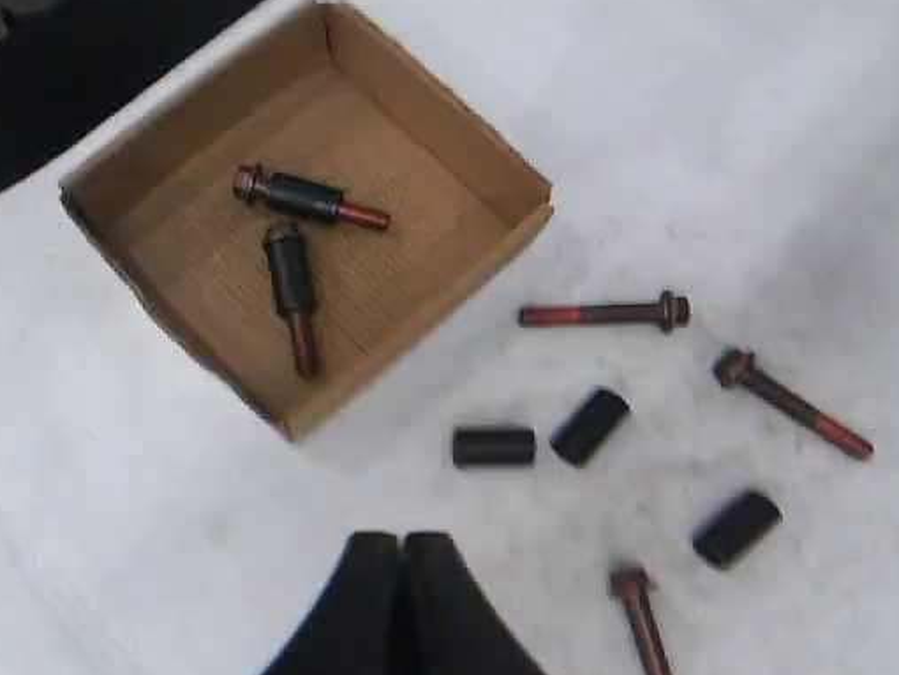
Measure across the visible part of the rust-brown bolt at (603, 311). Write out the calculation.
Actual span ≈ 7.2 cm
Endpoints: (519, 311), (690, 311)
Apparent span = 690 − 519 = 171 px
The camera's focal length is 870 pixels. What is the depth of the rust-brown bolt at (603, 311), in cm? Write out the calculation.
Depth = focal length × actual span / apparent span = 870 × 7.2 / 171 = 36.6 cm
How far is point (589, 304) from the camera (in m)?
0.383
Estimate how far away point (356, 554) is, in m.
0.105
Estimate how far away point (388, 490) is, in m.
0.355
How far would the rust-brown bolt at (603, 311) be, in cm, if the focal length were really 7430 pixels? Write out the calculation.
Depth = focal length × actual span / apparent span = 7430 × 7.2 / 171 = 312.8 cm
